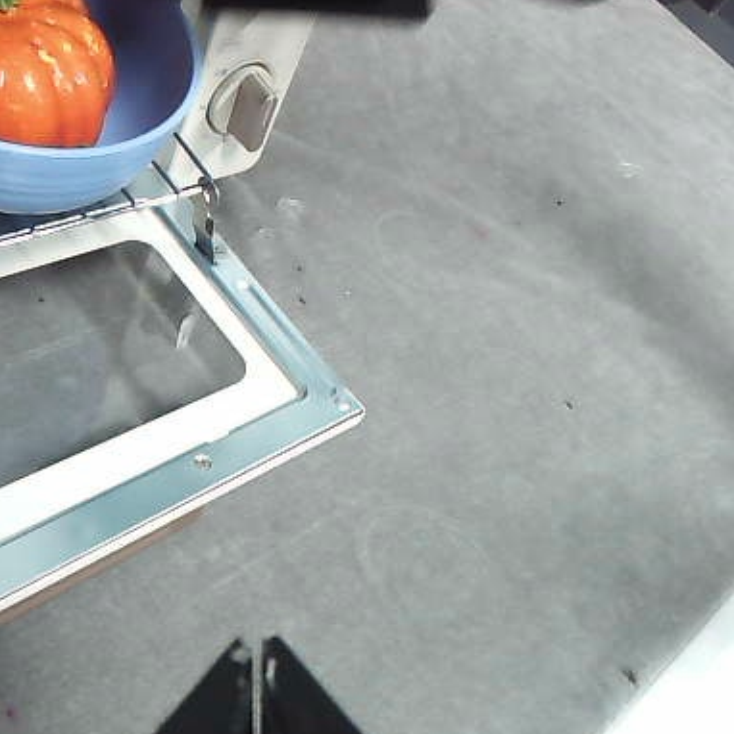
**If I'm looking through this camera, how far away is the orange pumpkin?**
Looks like 0.292 m.

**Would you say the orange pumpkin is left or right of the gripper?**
Hmm, left.

